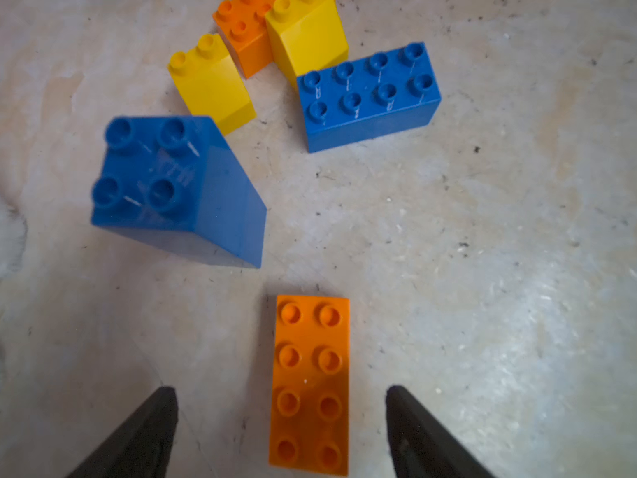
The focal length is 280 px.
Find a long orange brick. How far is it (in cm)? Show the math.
Pixel: (310, 385)
Opposite edges: (272, 384), (348, 387)
Apparent size = √((348 - 272)² + (387 - 384)²) = 76 px
True size ≈ 3.1 cm
Depth = focal length × true size / apparent size = 280 × 3.1 / 76 = 11.4 cm
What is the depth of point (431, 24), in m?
0.157
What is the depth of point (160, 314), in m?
0.150
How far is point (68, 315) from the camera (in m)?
0.158
